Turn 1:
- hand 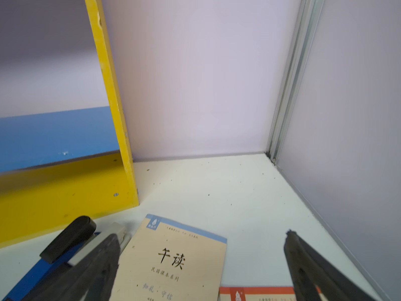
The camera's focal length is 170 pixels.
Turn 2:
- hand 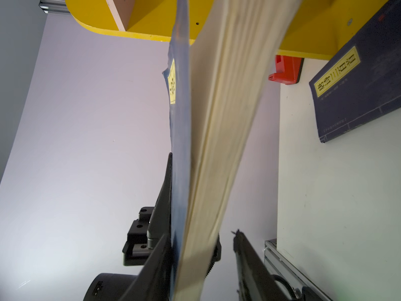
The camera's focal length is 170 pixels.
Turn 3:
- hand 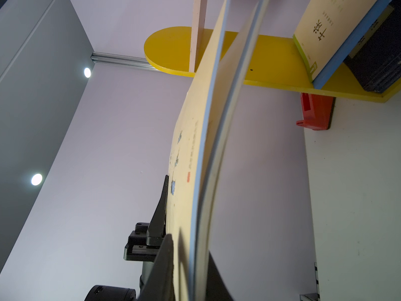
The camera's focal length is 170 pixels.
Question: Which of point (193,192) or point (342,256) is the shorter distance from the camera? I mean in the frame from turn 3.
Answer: point (193,192)

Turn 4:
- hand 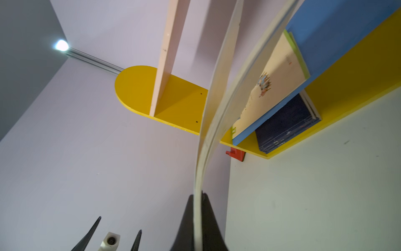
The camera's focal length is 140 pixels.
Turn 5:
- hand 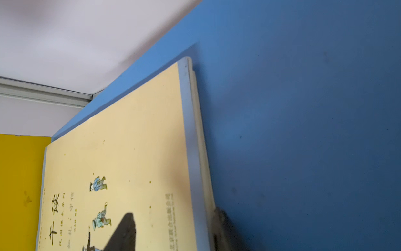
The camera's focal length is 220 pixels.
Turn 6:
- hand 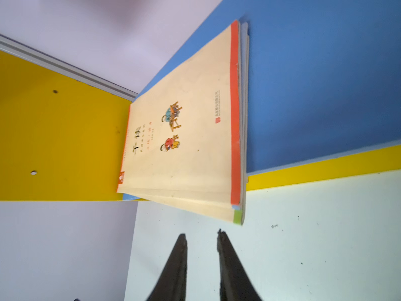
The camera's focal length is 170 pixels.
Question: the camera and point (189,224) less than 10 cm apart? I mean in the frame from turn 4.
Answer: yes

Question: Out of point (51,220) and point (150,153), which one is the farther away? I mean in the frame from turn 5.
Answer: point (51,220)

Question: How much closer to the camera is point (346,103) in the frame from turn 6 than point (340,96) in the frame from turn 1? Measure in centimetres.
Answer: 21.8

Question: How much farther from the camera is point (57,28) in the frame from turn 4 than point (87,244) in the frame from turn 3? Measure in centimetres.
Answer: 10.4

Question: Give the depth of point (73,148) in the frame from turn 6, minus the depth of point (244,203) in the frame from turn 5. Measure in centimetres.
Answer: 17.9

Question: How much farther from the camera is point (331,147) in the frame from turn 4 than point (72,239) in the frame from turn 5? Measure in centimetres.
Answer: 11.5

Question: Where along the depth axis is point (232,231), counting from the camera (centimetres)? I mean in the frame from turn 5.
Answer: 8.5

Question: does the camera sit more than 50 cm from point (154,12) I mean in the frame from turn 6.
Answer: no

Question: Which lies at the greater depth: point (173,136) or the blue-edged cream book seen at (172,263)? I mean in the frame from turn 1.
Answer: point (173,136)

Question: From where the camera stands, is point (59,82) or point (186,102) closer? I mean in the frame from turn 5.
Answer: point (186,102)

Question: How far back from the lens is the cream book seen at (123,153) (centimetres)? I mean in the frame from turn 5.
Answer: 15.0

